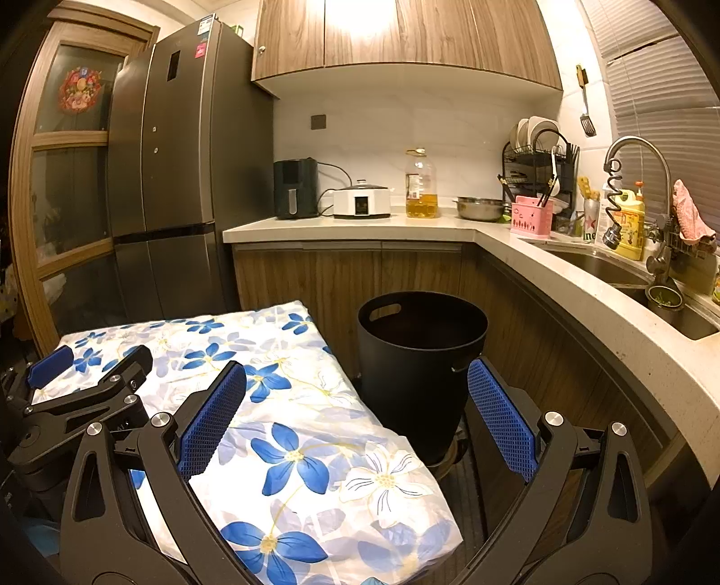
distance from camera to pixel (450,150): 1.31 m.
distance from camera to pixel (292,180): 1.24 m.
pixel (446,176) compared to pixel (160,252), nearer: Pixel (160,252).
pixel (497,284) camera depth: 0.74 m.
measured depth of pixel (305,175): 1.26 m.
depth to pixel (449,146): 1.31 m.
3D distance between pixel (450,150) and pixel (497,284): 0.94 m.
